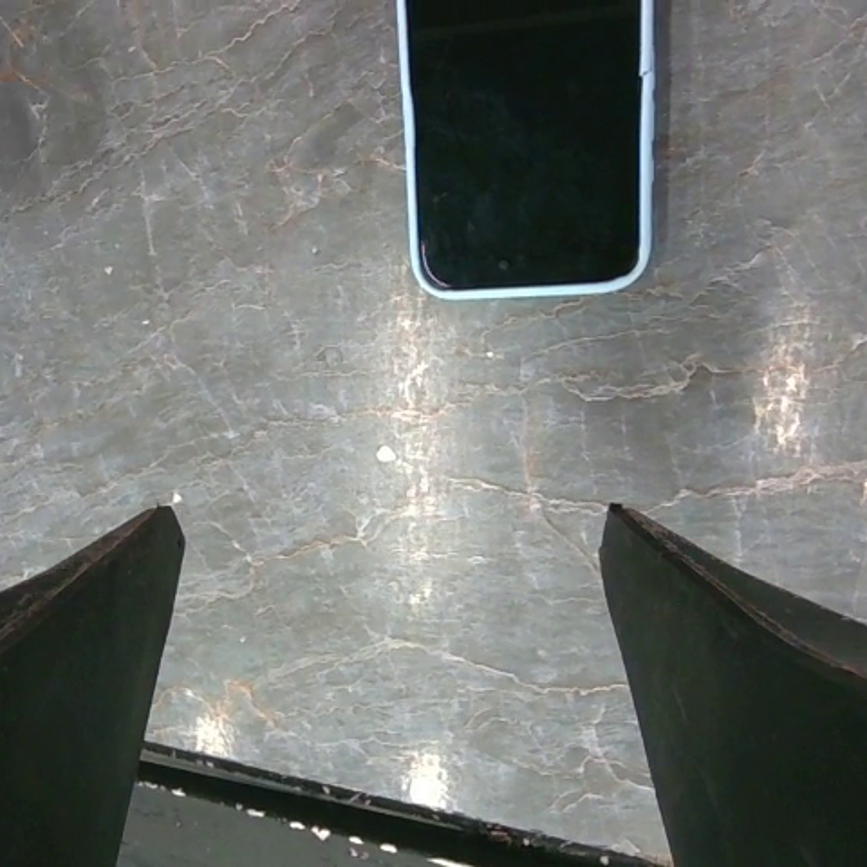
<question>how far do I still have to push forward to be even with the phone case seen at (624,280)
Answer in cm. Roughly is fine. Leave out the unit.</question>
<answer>10</answer>
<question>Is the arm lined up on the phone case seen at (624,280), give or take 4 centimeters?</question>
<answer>No.</answer>
